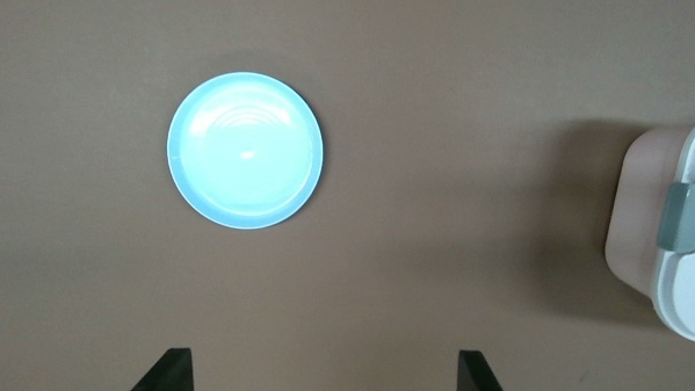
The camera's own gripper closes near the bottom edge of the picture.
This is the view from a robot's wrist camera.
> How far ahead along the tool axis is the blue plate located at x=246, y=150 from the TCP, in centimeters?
39.2 centimetres
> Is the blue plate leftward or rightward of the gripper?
Left
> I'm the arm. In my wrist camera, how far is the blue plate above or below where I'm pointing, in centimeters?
Up by 9.6 centimetres
